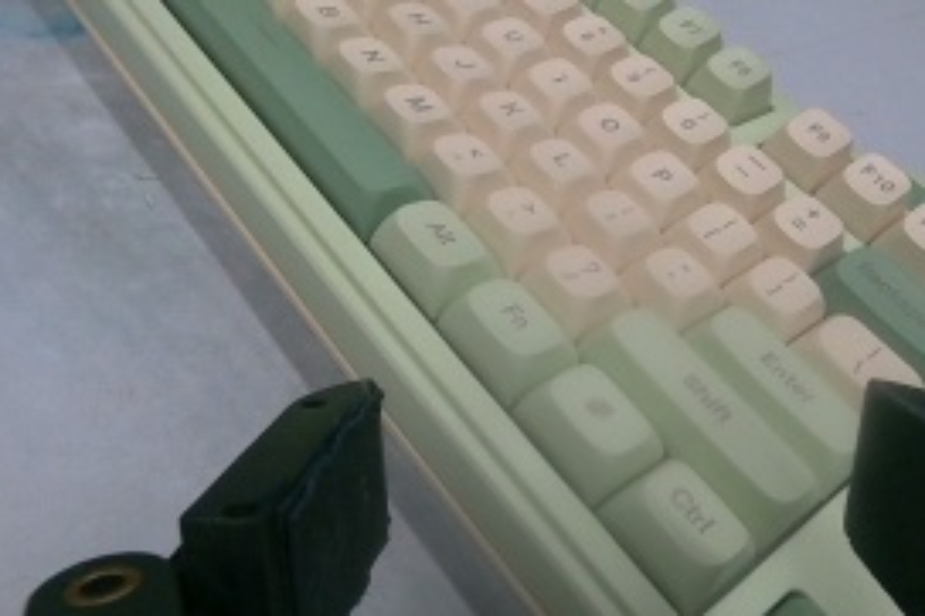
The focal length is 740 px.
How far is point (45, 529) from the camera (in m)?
0.12
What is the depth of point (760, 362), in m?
0.14
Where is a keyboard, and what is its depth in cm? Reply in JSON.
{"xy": [593, 243], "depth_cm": 15.6}
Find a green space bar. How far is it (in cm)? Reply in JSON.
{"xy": [338, 144], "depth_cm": 15.1}
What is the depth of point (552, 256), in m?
0.14
